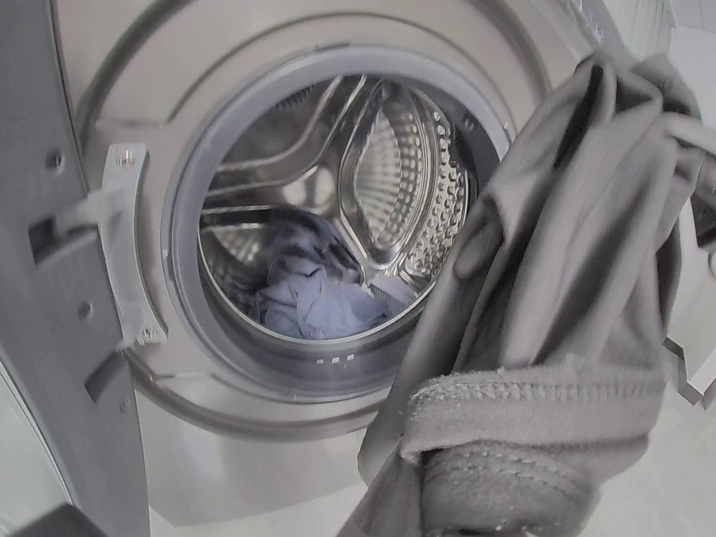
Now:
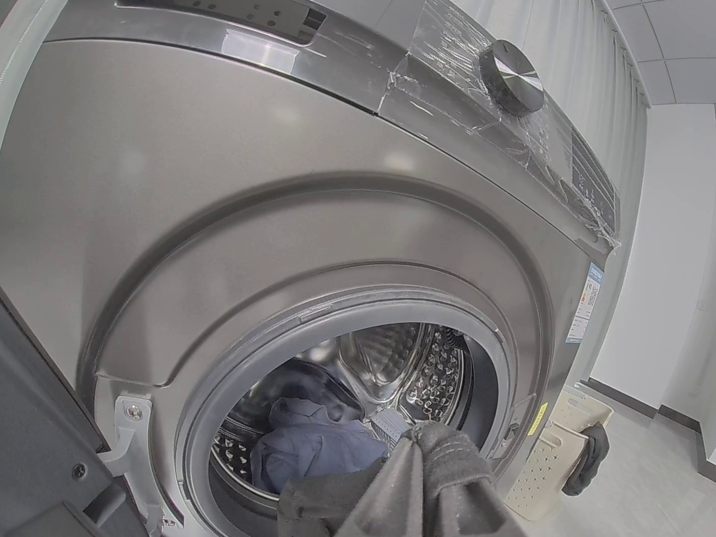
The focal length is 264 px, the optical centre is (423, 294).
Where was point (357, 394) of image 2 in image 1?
[357, 257]
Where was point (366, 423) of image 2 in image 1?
[366, 288]
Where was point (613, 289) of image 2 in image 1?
hidden
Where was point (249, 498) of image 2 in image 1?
[245, 328]
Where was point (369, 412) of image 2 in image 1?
[369, 278]
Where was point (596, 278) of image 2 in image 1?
hidden
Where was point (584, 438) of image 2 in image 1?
hidden
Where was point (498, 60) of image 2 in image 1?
out of view
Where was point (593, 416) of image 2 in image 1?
hidden
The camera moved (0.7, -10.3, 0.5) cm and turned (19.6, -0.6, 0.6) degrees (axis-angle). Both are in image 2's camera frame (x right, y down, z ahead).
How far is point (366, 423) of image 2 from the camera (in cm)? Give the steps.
Match in image 1: (366, 288)
Lens distortion: too large to triangulate
Depth: about 54.0 cm
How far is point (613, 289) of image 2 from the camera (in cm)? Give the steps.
Match in image 1: hidden, so can't triangulate
Depth: about 187.9 cm
